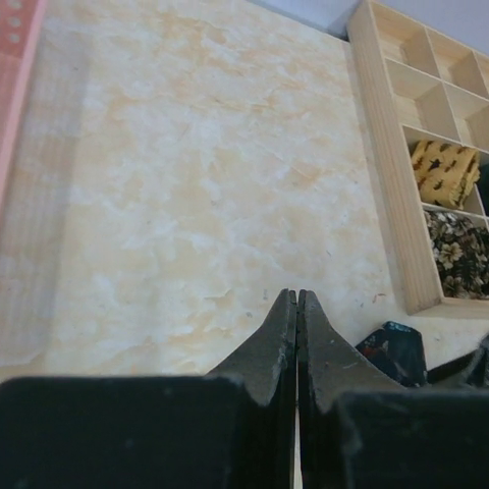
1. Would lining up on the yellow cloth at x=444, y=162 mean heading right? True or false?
True.
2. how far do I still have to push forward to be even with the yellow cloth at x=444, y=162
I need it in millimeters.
327mm.
